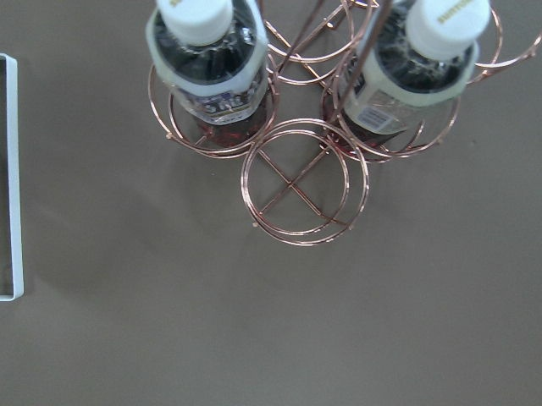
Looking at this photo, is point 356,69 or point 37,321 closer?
point 356,69

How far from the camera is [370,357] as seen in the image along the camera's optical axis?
39.6cm

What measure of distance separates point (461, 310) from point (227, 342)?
0.780 ft

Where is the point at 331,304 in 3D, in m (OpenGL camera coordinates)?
(0.060, -0.098, -0.391)

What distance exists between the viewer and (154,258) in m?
0.382

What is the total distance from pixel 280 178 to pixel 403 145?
125 millimetres

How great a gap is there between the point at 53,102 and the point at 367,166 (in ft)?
1.002

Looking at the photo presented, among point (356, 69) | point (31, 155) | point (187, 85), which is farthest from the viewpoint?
point (31, 155)

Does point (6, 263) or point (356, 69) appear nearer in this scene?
point (356, 69)

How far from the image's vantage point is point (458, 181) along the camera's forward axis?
39.0 cm

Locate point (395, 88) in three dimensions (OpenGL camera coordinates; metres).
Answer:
(0.072, 0.068, -0.229)

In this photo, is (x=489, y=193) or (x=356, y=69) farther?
(x=489, y=193)

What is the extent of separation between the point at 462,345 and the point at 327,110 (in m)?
0.274

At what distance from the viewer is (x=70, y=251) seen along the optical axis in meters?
0.379

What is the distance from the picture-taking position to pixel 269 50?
14.86 inches

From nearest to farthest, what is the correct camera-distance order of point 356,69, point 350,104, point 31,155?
point 356,69, point 350,104, point 31,155

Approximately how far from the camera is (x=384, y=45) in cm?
21.9

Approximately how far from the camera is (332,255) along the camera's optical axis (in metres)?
0.389

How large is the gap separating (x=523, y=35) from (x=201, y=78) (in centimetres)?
34.7

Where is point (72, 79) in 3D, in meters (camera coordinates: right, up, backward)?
(-0.187, 0.119, -0.369)

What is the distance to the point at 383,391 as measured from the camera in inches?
15.68

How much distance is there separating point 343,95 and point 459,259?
0.224m

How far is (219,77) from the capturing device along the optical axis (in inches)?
8.60
